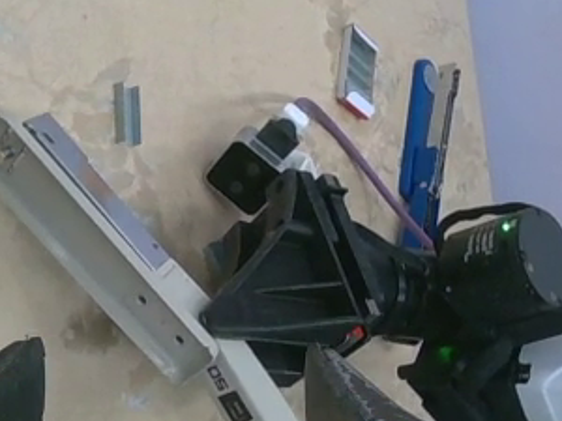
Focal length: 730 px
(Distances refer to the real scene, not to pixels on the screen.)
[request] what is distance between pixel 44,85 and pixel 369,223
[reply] 331 mm
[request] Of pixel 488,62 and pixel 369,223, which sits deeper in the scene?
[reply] Pixel 488,62
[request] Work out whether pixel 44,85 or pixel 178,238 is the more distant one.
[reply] Pixel 178,238
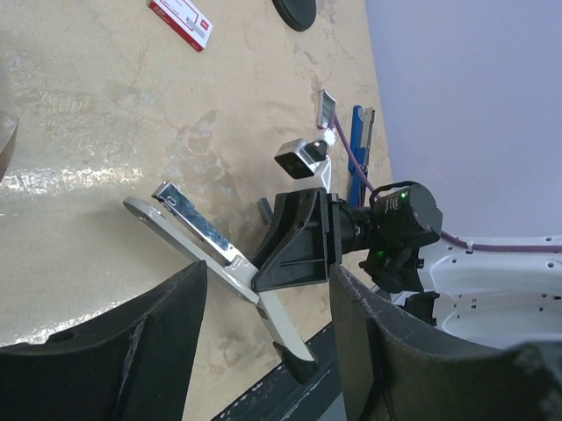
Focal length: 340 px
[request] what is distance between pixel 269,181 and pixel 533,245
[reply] 325 mm
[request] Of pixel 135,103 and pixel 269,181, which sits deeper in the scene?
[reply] Pixel 269,181
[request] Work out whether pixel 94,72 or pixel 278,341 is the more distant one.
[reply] Pixel 278,341
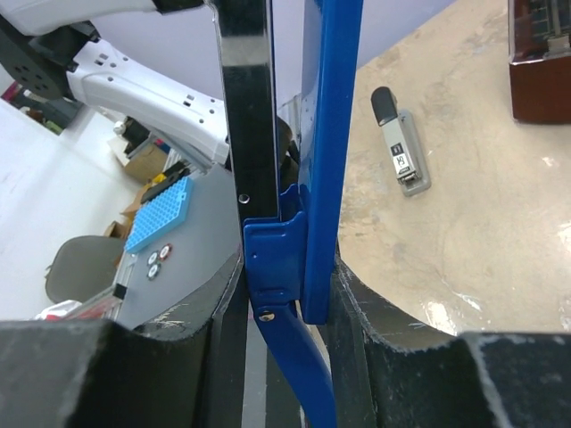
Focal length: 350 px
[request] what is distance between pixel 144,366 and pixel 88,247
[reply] 1498 mm
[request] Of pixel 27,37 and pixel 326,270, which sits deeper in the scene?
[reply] Pixel 27,37
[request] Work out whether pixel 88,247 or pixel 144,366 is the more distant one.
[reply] Pixel 88,247
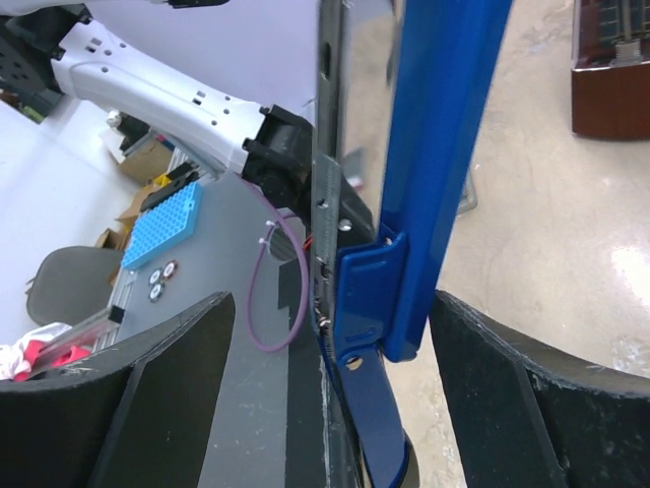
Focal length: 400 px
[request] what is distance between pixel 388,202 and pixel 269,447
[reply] 360 mm
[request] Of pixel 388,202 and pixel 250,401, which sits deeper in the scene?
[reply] Pixel 250,401
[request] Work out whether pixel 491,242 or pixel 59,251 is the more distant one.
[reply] Pixel 59,251
